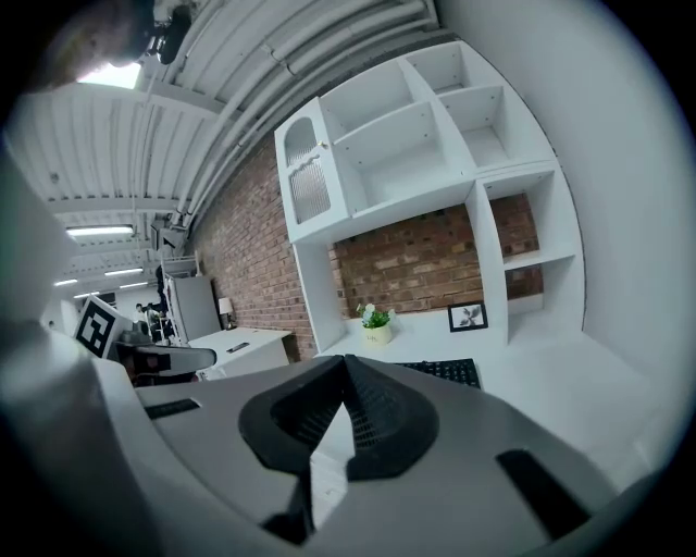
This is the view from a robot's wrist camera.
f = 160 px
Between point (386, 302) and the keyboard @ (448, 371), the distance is 0.52 meters.
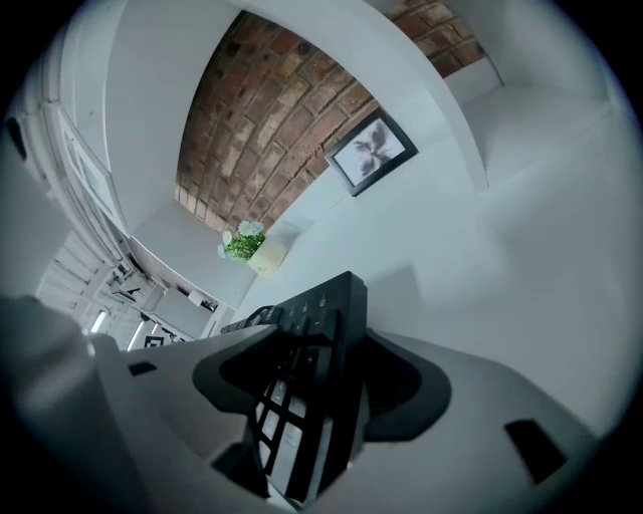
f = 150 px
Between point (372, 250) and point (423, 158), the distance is 0.19 meters.
